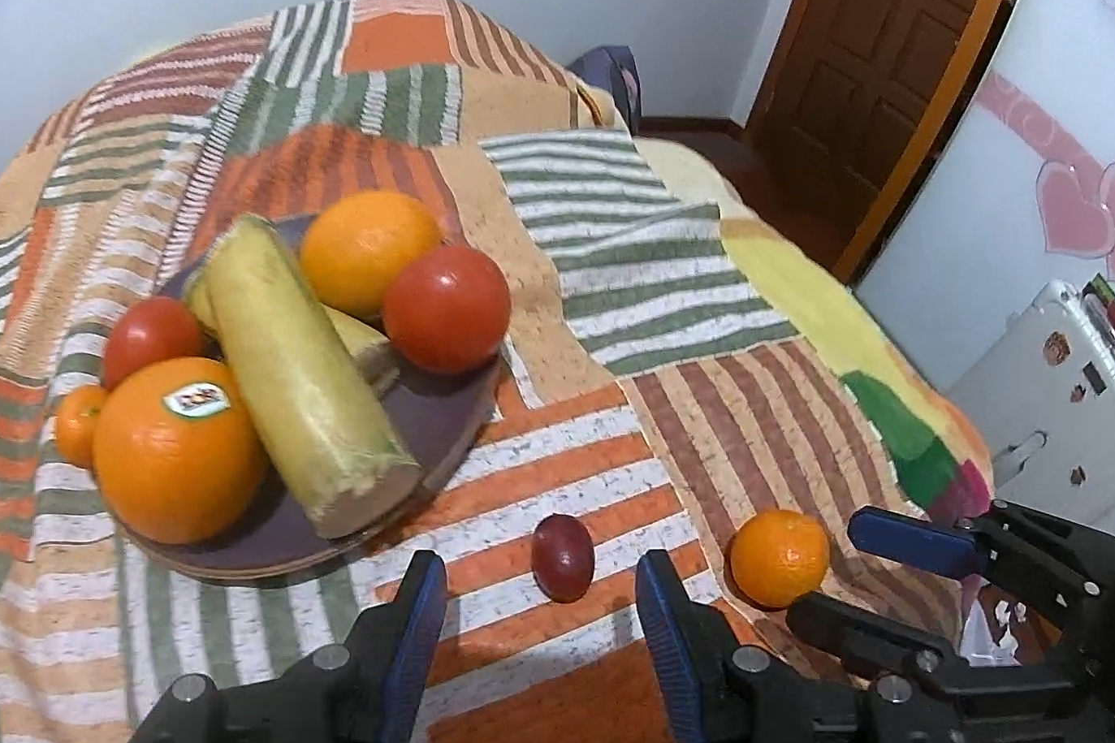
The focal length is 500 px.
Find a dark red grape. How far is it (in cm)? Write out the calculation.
Location: (563, 568)
Edges: (561, 603), (564, 514)
Apparent span = √((564 − 561)² + (603 − 514)²) = 89 px
True span ≈ 2.9 cm
Depth = focal length × true span ÷ apparent span = 500 × 2.9 ÷ 89 = 16.3 cm
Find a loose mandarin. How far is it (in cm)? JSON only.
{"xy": [779, 559], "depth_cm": 15.2}
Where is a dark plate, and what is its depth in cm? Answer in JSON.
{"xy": [434, 421], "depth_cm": 18.0}
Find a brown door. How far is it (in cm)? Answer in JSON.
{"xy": [884, 75], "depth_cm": 107.7}
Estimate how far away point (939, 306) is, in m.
0.874
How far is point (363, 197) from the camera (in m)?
0.186
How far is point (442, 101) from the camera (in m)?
0.352
